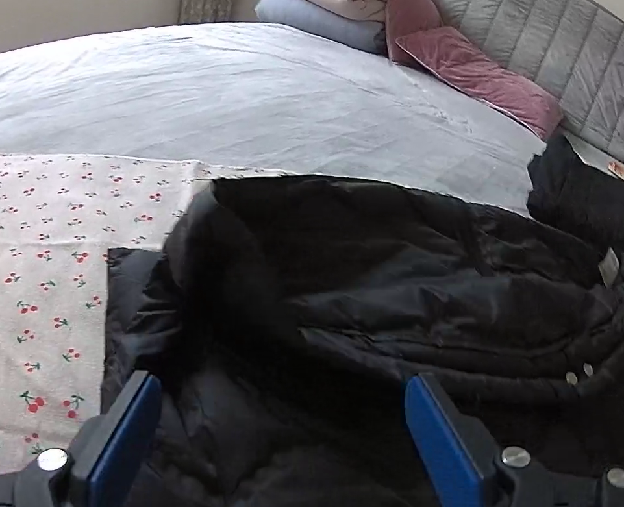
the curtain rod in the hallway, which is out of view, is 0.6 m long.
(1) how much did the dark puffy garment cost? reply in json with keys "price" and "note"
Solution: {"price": null, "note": "can't tell the price from a photo"}
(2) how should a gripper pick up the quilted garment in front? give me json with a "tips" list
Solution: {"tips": ["pinch a raised fold or an edge of the fabric", "close gently so the material doesn't tear", "lift slowly and avoid pulling on the snaps"]}
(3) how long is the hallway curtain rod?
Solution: the hallway curtain rod is 0.6 m long.
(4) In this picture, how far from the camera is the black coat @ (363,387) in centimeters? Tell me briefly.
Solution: Depth: 22.3 cm.
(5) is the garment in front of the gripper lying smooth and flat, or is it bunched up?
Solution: it's bunched up, with part of it folded over and wrinkled.
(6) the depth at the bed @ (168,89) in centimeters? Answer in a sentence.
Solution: I'd estimate 67.4 cm.
